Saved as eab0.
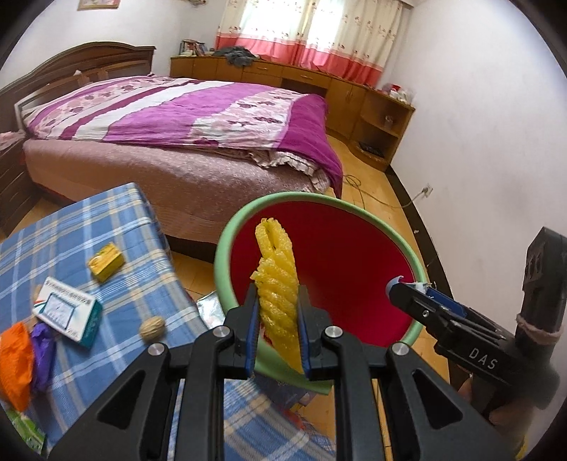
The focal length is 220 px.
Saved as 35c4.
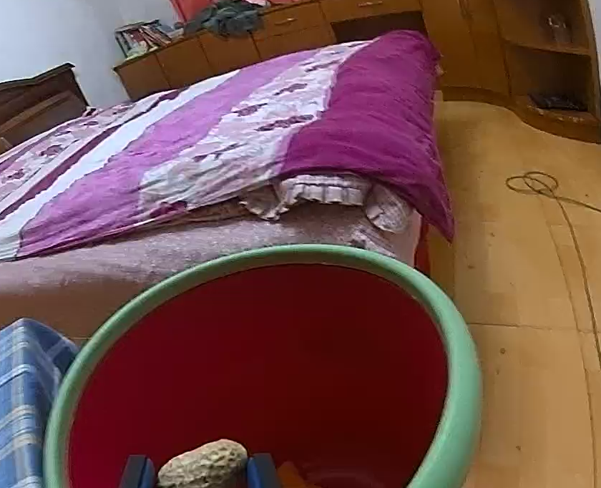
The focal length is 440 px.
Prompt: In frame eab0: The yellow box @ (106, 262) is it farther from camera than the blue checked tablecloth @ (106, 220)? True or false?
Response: false

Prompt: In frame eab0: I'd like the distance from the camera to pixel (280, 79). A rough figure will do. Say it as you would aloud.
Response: two hundred twenty-five centimetres

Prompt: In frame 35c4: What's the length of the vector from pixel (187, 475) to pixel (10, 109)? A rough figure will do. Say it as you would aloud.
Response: two hundred eighty-two centimetres

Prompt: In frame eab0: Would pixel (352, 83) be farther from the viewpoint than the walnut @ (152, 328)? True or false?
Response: true

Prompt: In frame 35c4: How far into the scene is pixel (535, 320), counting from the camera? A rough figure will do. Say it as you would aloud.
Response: ninety-six centimetres

